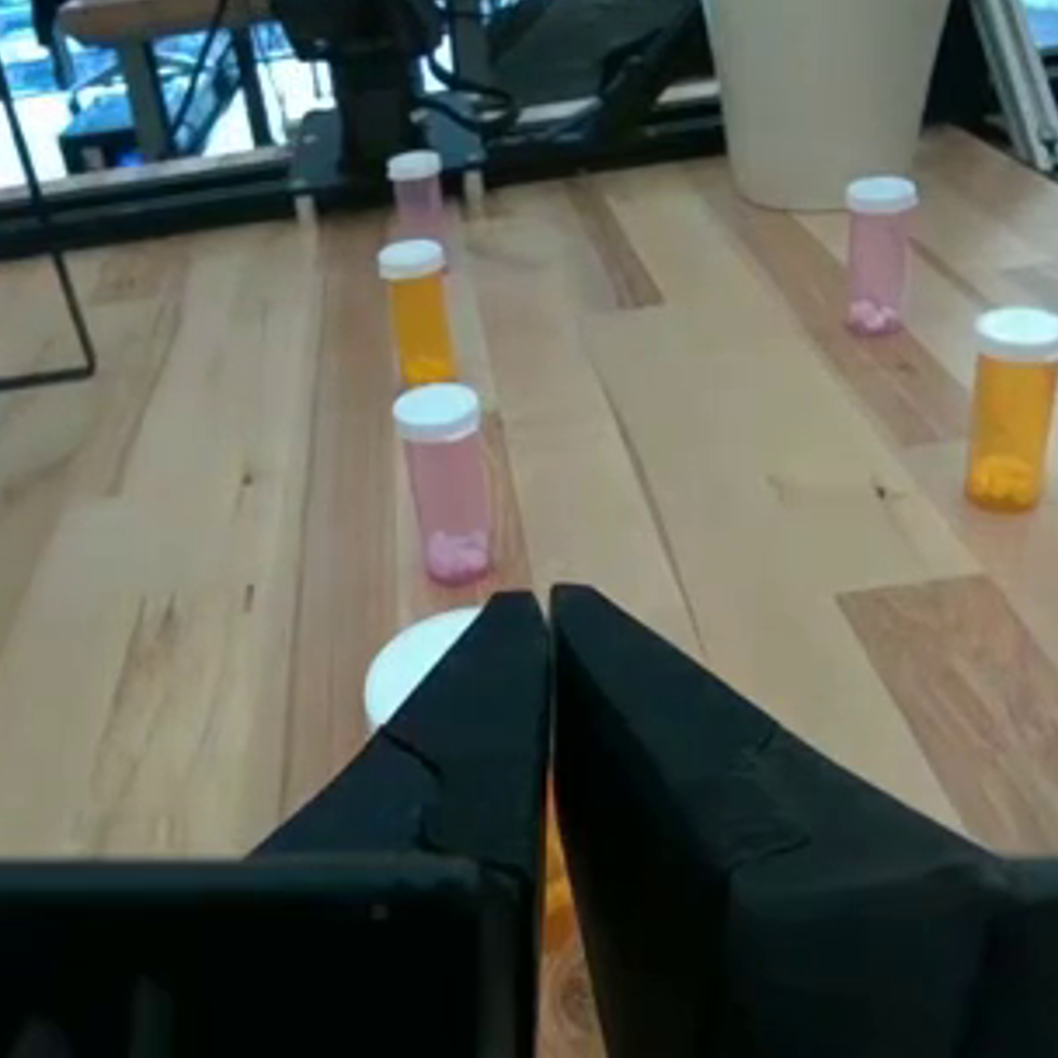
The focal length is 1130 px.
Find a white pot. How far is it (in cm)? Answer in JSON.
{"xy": [826, 12], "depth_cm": 55.9}
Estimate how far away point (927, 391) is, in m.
0.436
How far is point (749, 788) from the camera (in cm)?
6.6
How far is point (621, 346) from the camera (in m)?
0.505
